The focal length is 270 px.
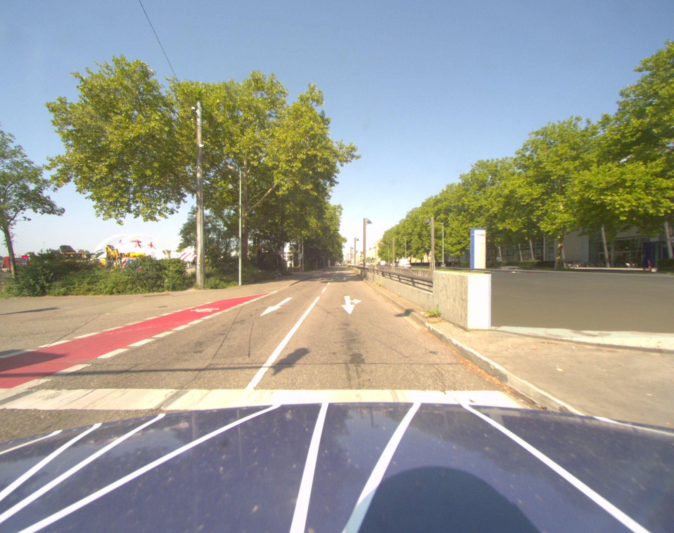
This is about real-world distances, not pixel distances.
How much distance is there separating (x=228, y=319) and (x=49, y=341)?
425 cm

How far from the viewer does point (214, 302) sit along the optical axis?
1293 cm

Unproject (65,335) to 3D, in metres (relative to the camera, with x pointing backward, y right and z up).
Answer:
(-6.99, -7.31, -1.85)

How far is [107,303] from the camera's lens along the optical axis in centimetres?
1204

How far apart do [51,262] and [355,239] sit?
4646 cm

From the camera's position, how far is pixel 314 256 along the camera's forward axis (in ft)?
248

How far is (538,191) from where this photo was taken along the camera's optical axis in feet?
91.9

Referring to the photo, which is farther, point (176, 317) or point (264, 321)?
point (176, 317)

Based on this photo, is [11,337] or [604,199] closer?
[11,337]

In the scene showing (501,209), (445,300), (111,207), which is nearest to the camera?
(445,300)

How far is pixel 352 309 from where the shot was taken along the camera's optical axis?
32.8 feet

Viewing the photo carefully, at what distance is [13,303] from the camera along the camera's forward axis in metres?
11.8

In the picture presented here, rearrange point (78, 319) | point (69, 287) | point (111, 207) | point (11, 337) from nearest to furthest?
1. point (11, 337)
2. point (78, 319)
3. point (69, 287)
4. point (111, 207)

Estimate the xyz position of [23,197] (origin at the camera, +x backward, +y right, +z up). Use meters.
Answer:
(-12.07, -14.68, 3.19)

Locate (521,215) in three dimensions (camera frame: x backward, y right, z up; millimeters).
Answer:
(-30807, 20149, 5524)

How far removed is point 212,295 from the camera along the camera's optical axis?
14.9m

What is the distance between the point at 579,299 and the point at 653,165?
21780 mm

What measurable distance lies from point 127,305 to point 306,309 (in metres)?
8.42

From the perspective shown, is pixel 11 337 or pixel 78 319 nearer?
pixel 11 337

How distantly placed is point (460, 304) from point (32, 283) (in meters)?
19.1

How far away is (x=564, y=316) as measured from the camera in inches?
176

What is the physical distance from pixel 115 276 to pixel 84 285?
1391 mm

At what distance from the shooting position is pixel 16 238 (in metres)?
13.2
